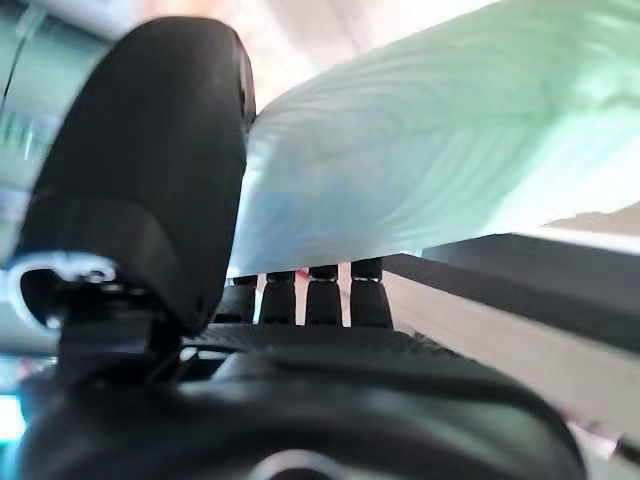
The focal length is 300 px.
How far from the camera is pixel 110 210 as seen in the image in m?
0.05

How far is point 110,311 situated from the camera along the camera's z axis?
5.3 cm

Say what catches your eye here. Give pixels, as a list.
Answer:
- pale green cabbage (430, 149)

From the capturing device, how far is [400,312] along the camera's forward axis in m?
0.28

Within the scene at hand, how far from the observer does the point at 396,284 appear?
303mm

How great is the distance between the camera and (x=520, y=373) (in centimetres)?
19.6
